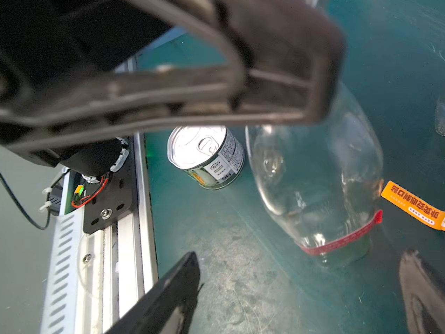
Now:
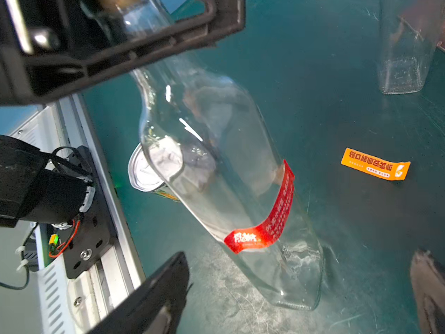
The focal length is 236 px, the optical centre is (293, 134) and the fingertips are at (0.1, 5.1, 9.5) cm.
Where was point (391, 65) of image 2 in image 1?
out of view
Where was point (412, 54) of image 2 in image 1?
out of view
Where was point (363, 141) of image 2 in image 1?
[408, 178]
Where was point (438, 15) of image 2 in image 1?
out of view
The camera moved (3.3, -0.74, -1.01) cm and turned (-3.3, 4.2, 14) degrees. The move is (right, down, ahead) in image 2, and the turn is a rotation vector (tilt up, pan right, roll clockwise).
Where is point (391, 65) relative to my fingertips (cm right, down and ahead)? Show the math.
Same point in image 1: out of view, so can't triangulate
Depth ≈ 27.4 cm
Right of the camera ≈ 11.3 cm
Down from the camera ≈ -7.5 cm
From the fingertips = (right, down, depth) - fingertips = (11.3, -7.5, 27.4) - (0.1, 5.1, 9.5) = (11.2, -12.6, 17.9) cm
Between the fingers? no
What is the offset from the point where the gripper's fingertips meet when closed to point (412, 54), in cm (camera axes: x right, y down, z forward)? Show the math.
Same point in image 1: out of view, so can't triangulate
Depth ≈ 25.4 cm
Right of the camera ≈ 12.8 cm
Down from the camera ≈ -8.1 cm
From the fingertips = (right, down, depth) - fingertips = (12.8, -8.1, 25.4) - (0.1, 5.1, 9.5) = (12.7, -13.2, 15.9) cm
Between the fingers? no
